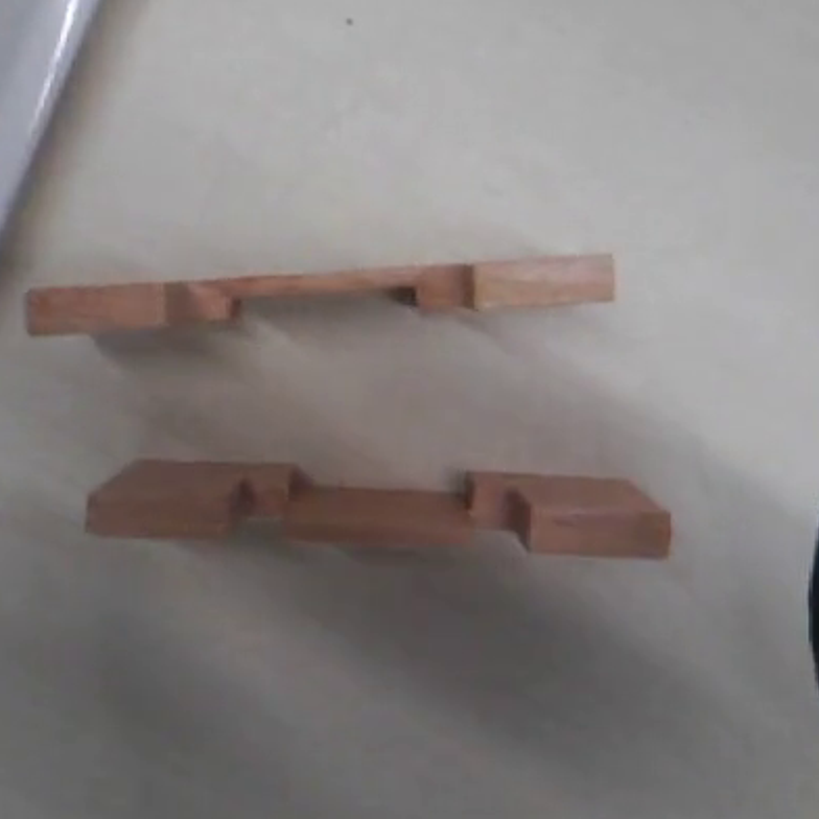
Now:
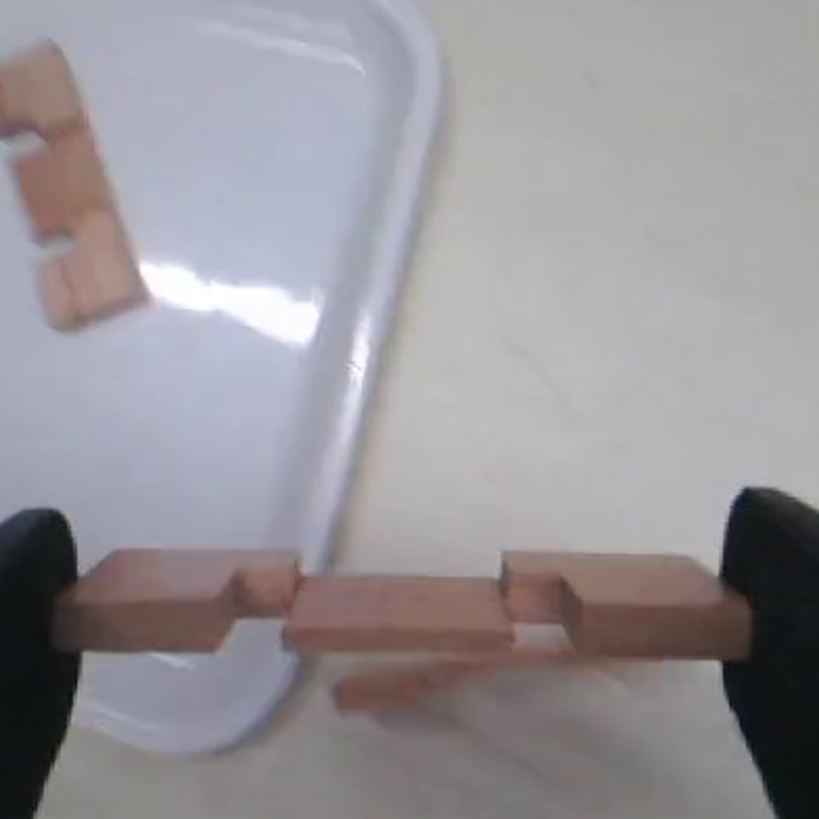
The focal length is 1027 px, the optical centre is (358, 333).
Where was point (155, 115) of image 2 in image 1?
out of view
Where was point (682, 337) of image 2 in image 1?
out of view
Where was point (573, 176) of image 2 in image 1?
out of view
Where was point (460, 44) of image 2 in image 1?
out of view
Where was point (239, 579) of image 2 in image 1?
moved
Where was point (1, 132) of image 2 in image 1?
out of view
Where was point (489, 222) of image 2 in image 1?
out of view
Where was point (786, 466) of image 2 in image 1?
out of view
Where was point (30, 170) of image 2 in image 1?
out of view
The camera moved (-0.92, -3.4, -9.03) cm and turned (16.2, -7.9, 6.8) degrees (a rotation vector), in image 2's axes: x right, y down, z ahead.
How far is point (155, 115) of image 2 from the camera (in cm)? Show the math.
Same point in image 1: out of view, so can't triangulate
Estimated depth ~ 28.4 cm
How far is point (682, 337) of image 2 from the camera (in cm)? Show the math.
Same point in image 1: out of view, so can't triangulate
Estimated depth ~ 25.0 cm
